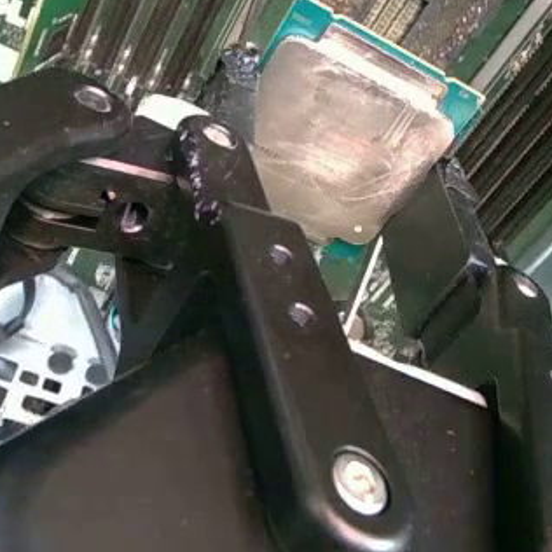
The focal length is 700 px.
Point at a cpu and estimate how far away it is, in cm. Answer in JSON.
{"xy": [345, 128], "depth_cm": 14.3}
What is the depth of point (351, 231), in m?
0.158
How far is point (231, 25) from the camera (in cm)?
19.9
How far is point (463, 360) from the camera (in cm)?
10.8
